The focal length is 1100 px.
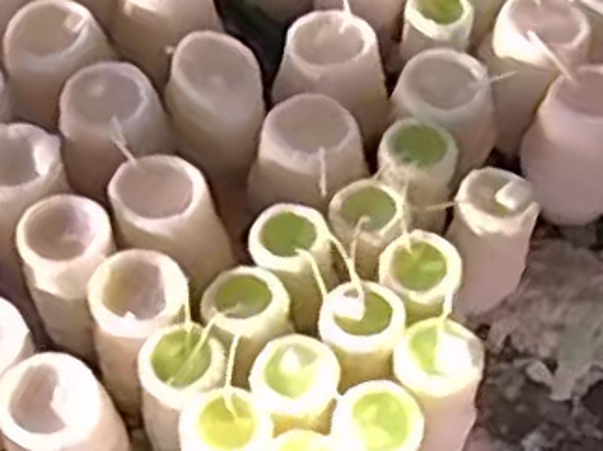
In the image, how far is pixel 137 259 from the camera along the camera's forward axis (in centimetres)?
67.5

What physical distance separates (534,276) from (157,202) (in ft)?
0.89

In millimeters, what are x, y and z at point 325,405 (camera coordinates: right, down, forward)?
(14, 102, 617)

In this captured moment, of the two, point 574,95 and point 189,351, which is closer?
point 189,351

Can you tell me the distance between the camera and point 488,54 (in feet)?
2.65

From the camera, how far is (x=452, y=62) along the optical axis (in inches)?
30.60

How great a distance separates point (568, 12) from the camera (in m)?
0.80

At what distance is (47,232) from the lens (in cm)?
68.8

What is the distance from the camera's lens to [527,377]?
2.463 ft

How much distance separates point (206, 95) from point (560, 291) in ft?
0.92

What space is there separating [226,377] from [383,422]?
0.306 feet

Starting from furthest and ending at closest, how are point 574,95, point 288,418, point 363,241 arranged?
point 574,95 > point 363,241 > point 288,418

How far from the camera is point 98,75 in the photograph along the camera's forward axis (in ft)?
2.49

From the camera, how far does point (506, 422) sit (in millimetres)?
733

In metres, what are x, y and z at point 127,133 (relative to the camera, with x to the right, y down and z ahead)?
(-0.115, -0.061, 0.730)

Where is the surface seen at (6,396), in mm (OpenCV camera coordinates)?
(-168, 97, 619)

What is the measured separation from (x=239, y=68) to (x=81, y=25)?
11.7cm

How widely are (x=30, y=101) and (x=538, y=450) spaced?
1.369 ft

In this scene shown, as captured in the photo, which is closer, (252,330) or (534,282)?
(252,330)

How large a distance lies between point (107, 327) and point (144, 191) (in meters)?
0.10

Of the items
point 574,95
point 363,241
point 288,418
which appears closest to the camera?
point 288,418

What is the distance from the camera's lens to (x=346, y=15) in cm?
79.2

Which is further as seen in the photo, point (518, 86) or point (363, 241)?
point (518, 86)
